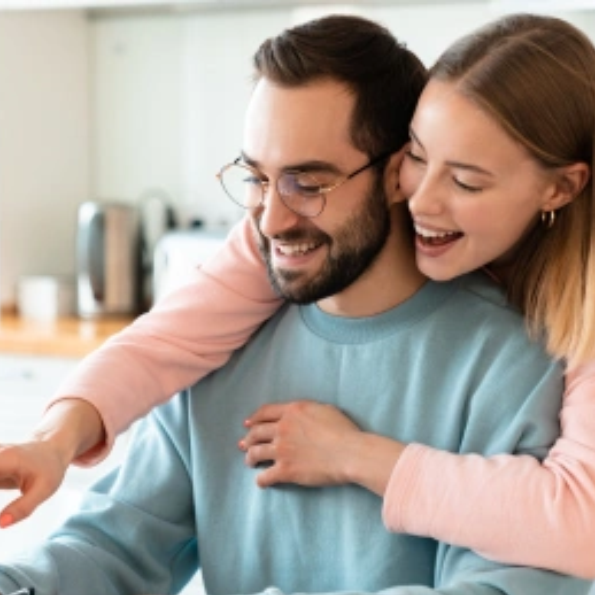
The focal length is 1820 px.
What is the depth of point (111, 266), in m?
3.709
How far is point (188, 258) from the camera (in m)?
3.509
